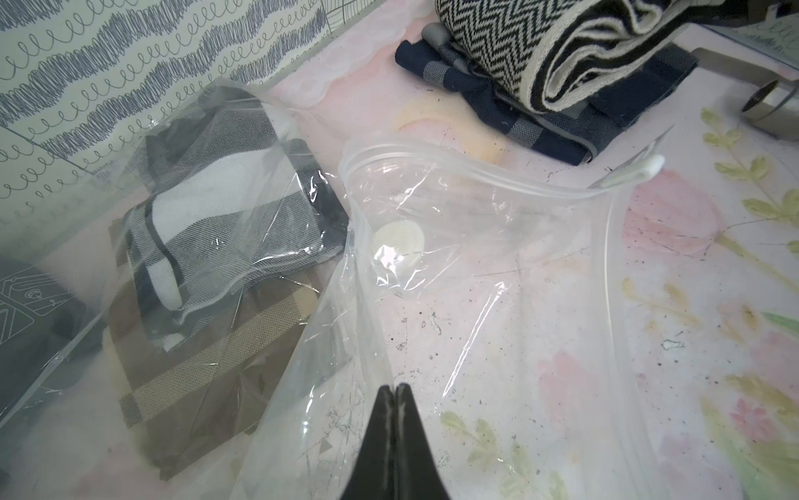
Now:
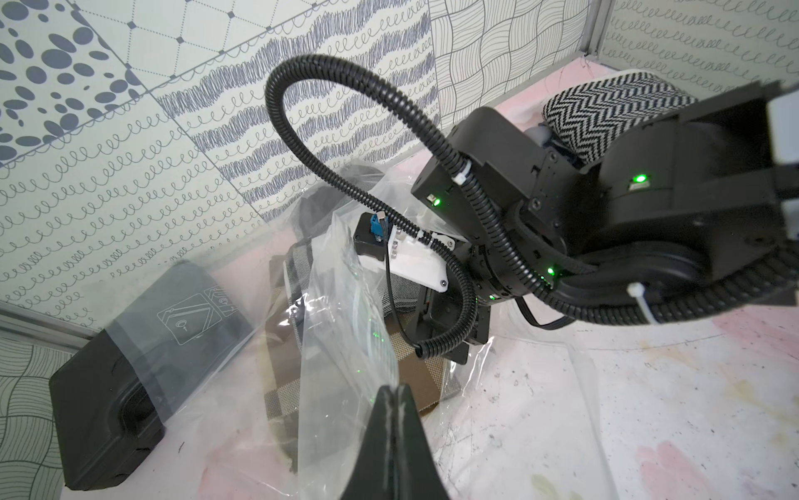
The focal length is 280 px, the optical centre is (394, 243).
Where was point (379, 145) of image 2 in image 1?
[247, 57]
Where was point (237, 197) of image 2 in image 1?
[36, 151]
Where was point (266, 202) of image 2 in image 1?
[93, 154]
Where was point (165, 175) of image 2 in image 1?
out of view
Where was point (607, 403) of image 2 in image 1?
[510, 326]
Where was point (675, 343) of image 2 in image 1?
[571, 253]
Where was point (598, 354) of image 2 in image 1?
[502, 278]
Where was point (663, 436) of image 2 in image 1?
[558, 347]
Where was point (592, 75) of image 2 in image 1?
out of view
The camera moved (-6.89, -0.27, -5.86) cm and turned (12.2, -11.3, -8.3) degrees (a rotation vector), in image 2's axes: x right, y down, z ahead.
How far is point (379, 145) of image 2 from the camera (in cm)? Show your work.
Same point in image 1: (247, 57)
Lens distortion: small, but non-square pixels can throw off triangulation
Depth ≈ 56.3 cm
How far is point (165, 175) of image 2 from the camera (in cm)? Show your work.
Same point in image 1: out of view, so can't triangulate
Depth ≈ 42.9 cm
